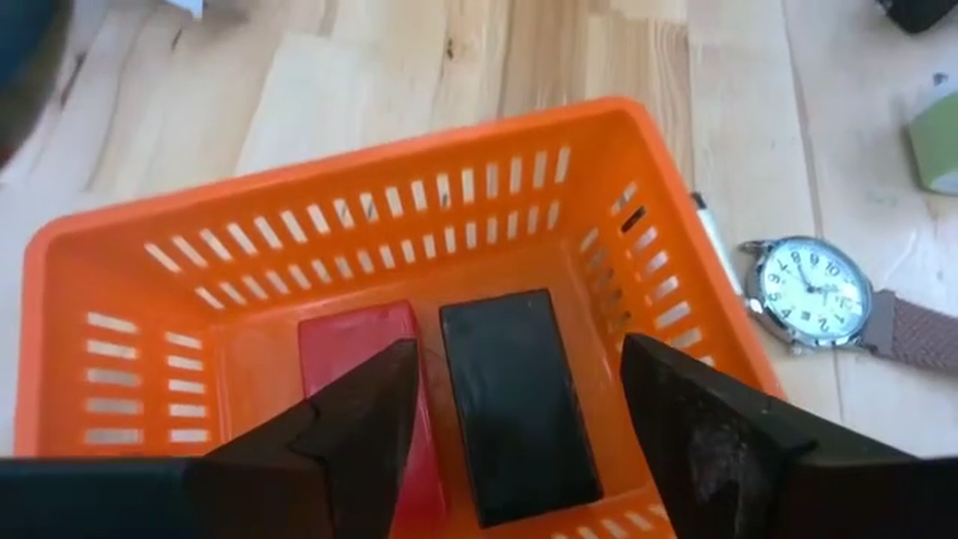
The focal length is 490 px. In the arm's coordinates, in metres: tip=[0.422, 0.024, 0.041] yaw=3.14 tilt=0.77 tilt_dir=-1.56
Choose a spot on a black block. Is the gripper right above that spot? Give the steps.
Black block: pixel (517, 404)
Where the gripper would land: (520, 386)
Gap right in the image ≈ -0.001 m
Gap up in the image ≈ -0.005 m
Image right, in the arm's axes = (cos(yaw), sin(yaw)) = (cos(3.14), sin(3.14)) = (-1.000, 0.002)
Image up, in the arm's axes = (-sin(yaw), cos(yaw)) = (-0.002, -1.000)
Move = gap right × image right + gap up × image up = -0.001 × (-1.000, 0.002) + (-0.005) × (-0.002, -1.000) = (0.001, 0.005) m
Goal = tip + move = (0.422, 0.024) + (0.001, 0.005) = (0.423, 0.029) m
Length of the move = √(0.001² + 0.005²) = 0.005 m
Lined up (within 0.02 m)? 0.005 < 0.02, so yes
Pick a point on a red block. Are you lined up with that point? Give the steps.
Red block: pixel (354, 339)
Where the gripper would land: (520, 386)
Gap right in the image ≈ -0.049 m
Gap up in the image ≈ 0.014 m
Image right, in the arm's axes = (cos(yaw), sin(yaw)) = (cos(3.14), sin(3.14)) = (-1.000, 0.002)
Image up, in the arm's axes = (-sin(yaw), cos(yaw)) = (-0.002, -1.000)
Move = gap right × image right + gap up × image up = -0.049 × (-1.000, 0.002) + 0.014 × (-0.002, -1.000) = (0.049, -0.014) m
Goal = tip + move = (0.422, 0.024) + (0.049, -0.014) = (0.471, 0.010) m
Length of the move = √(0.049² + (-0.014)²) = 0.051 m
Lined up (within 0.02 m)? 0.051 ≥ 0.02, so no
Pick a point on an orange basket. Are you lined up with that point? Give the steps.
Orange basket: pixel (180, 238)
Where the gripper would land: (520, 386)
Gap right in the image ≈ -0.088 m
Gap up in the image ≈ 0.032 m
Image right, in the arm's axes = (cos(yaw), sin(yaw)) = (cos(3.14), sin(3.14)) = (-1.000, 0.002)
Image up, in the arm's axes = (-sin(yaw), cos(yaw)) = (-0.002, -1.000)
Move = gap right × image right + gap up × image up = -0.088 × (-1.000, 0.002) + 0.032 × (-0.002, -1.000) = (0.088, -0.032) m
Goal = tip + move = (0.422, 0.024) + (0.088, -0.032) = (0.510, -0.008) m
Length of the move = √(0.088² + (-0.032)²) = 0.094 m
Lined up (within 0.02 m)? 0.094 ≥ 0.02, so no
